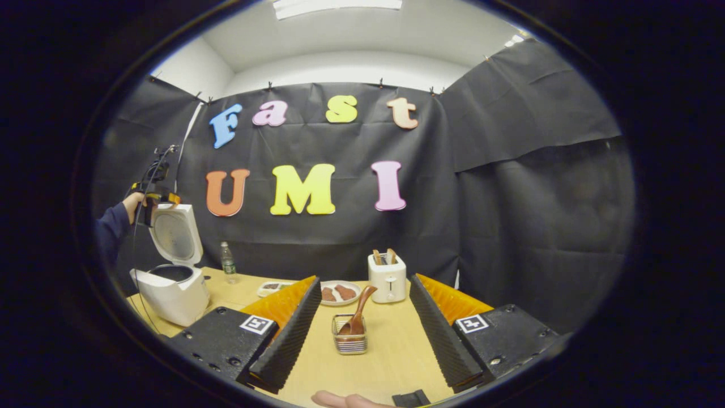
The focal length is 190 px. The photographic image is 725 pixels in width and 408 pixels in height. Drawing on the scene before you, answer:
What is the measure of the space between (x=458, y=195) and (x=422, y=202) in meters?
0.24

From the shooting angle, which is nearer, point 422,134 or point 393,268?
point 393,268

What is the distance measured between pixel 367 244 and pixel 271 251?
515 millimetres

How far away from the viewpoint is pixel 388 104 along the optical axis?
38.92 inches

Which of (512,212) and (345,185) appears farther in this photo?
(345,185)

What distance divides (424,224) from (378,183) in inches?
14.17

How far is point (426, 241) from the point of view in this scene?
94.6 cm

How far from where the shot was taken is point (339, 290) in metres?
0.66

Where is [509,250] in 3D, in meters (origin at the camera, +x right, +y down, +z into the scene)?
(0.674, 0.225, 0.597)

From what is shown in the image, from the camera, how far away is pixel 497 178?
68.0 cm

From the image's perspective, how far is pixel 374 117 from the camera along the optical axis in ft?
3.24

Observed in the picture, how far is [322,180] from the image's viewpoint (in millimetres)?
937

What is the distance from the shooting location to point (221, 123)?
80.8 cm

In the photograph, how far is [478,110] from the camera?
0.70 m

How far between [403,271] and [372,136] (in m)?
0.82

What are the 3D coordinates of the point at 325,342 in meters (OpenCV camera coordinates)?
(-0.093, 0.398, 0.335)

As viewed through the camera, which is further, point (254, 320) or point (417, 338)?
point (417, 338)

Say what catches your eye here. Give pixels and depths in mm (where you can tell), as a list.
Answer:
- white toaster [387, 276]: 545 mm
- white rice cooker [173, 286]
- small tray [272, 288]: 629 mm
- wire chopstick holder [350, 340]
- wooden spoon [358, 314]: 338 mm
- water bottle [228, 263]
